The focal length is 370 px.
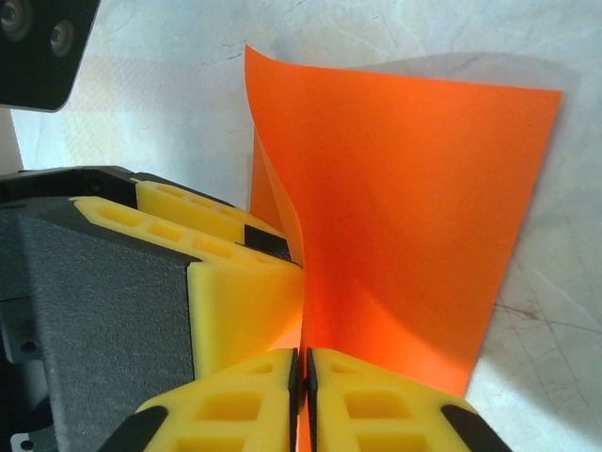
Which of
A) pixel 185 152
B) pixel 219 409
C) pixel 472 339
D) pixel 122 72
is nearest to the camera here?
pixel 219 409

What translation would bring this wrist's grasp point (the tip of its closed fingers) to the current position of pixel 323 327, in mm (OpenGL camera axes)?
(7, 1, -32)

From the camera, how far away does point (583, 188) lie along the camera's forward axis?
0.233ft

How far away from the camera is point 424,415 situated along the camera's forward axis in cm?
6.0

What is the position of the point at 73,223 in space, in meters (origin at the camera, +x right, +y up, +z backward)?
(-0.047, 0.001, -0.077)

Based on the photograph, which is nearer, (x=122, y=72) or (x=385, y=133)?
(x=385, y=133)

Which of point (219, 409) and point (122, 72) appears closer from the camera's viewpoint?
point (219, 409)

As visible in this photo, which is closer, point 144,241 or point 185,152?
point 144,241

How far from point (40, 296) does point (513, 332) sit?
0.104m

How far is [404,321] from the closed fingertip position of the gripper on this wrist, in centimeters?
3.2

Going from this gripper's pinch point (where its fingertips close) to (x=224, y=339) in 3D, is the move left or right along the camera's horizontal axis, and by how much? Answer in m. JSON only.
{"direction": "left", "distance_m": 0.018}

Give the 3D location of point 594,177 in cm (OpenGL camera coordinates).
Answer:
(5.7, 0.9, -7.0)

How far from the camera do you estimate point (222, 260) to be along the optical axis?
0.088m

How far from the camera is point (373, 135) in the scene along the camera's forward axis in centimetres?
9.9

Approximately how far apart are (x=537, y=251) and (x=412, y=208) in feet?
0.096

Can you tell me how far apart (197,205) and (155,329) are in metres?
0.057

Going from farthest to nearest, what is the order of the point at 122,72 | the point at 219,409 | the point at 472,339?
1. the point at 122,72
2. the point at 472,339
3. the point at 219,409

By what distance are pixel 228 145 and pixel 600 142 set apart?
0.121 meters

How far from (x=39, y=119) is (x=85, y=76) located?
0.175m

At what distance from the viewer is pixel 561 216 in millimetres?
75

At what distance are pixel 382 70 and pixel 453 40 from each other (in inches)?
0.75

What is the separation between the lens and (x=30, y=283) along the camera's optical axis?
0.075m

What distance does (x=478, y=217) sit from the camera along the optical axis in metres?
0.085

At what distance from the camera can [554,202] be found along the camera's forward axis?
7.5cm

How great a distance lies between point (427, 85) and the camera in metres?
0.088

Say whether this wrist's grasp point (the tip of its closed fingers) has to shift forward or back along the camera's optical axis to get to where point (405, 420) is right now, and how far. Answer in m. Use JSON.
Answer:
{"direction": "back", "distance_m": 0.034}

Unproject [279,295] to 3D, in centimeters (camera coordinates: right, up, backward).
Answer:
(-0.4, -1.8, -9.8)
